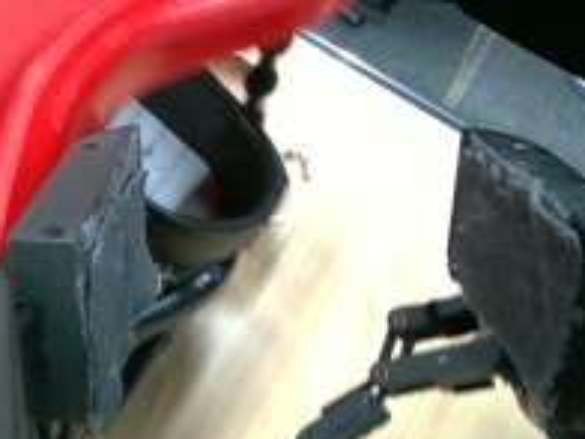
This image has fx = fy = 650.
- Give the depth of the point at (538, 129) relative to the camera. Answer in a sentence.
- The camera sees the point at (538, 129) at a depth of 149.9 centimeters.
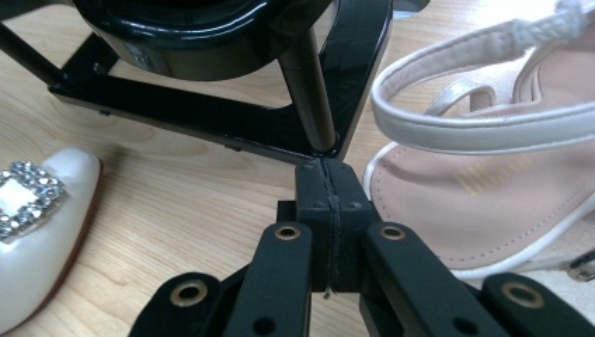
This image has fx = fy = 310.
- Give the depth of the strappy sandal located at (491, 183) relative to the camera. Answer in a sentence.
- The camera sees the strappy sandal located at (491, 183) at a depth of 14.9 centimeters.
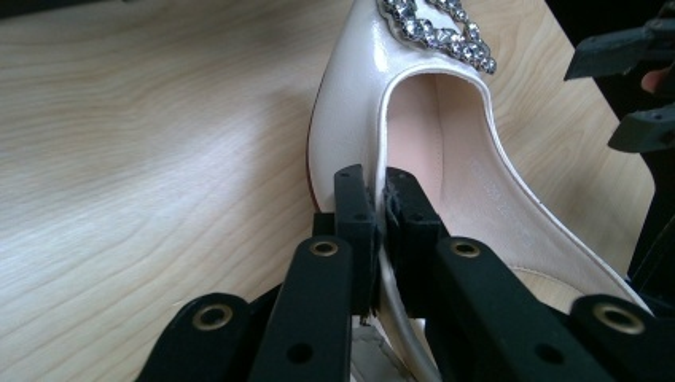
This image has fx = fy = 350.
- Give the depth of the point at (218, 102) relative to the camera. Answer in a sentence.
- The camera sees the point at (218, 102) at a depth of 17.1 centimeters.
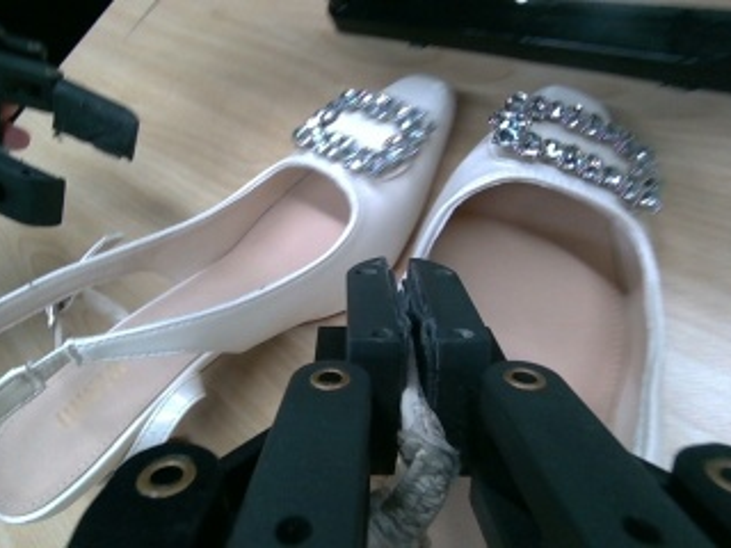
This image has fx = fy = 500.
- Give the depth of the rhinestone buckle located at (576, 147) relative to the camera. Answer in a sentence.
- The camera sees the rhinestone buckle located at (576, 147) at a depth of 16.4 centimeters.
